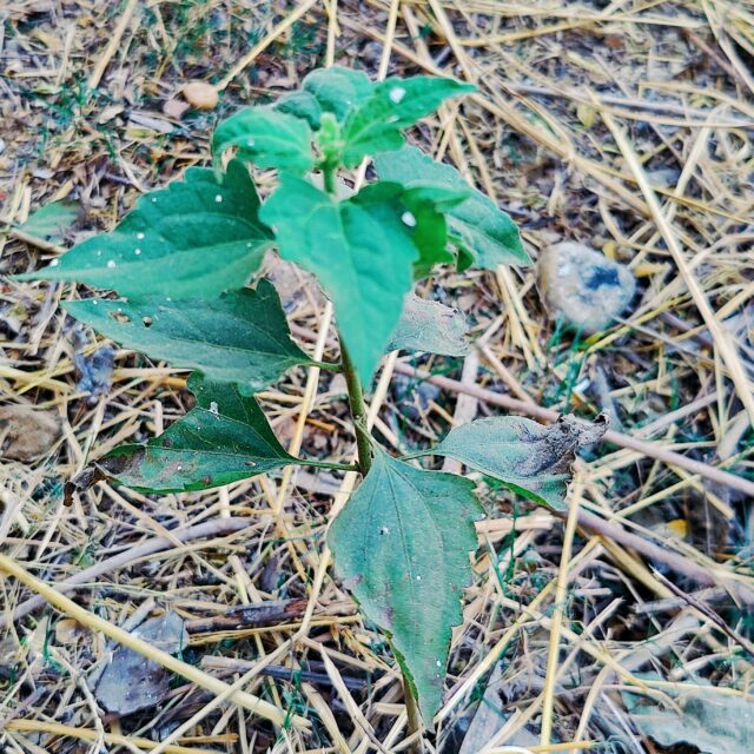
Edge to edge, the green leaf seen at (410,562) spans 4.7 centimeters.
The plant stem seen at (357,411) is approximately 0.5 centimeters in width.
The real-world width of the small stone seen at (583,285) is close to 3.9 centimeters.
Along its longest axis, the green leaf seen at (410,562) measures 8.8 centimeters.
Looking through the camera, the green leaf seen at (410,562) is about 38.7 centimeters away.
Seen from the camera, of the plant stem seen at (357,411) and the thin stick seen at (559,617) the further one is the thin stick.
